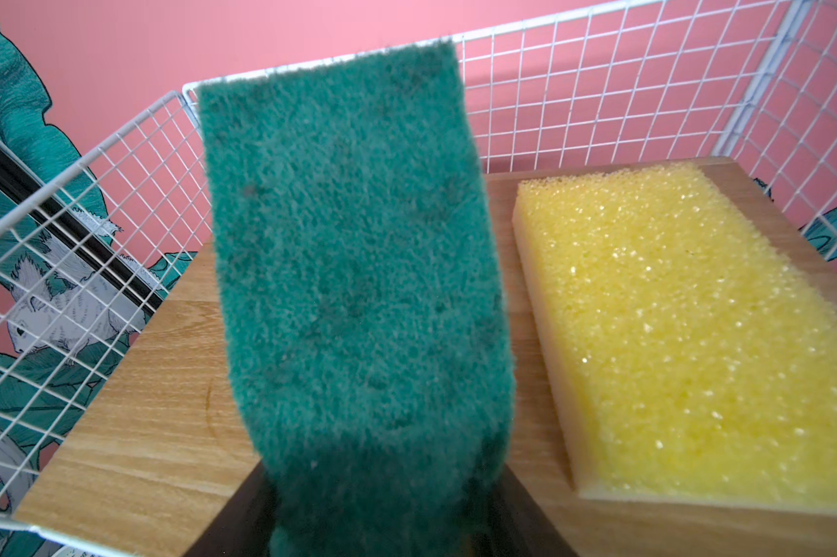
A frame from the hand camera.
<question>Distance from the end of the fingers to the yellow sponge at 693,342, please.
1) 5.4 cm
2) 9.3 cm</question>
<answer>2</answer>
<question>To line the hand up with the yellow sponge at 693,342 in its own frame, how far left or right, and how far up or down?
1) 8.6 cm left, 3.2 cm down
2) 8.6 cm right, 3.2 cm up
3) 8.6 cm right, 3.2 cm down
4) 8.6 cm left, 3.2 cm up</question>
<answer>2</answer>
